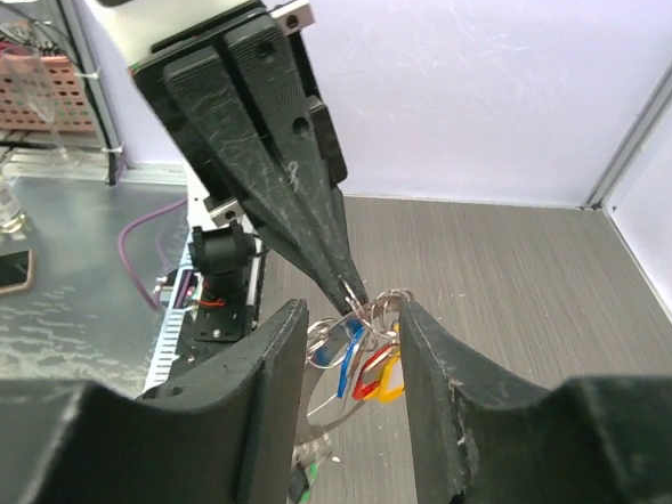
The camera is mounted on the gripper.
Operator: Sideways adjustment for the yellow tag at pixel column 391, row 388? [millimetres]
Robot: 18 millimetres to the right or so.
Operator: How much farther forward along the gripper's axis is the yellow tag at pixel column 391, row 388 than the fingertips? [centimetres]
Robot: 0.8 centimetres ahead.
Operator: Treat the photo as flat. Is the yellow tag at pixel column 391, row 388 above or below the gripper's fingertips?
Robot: The yellow tag at pixel column 391, row 388 appears below the gripper's fingertips in the photo.
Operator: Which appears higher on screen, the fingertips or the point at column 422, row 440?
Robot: The fingertips are higher in the frame.
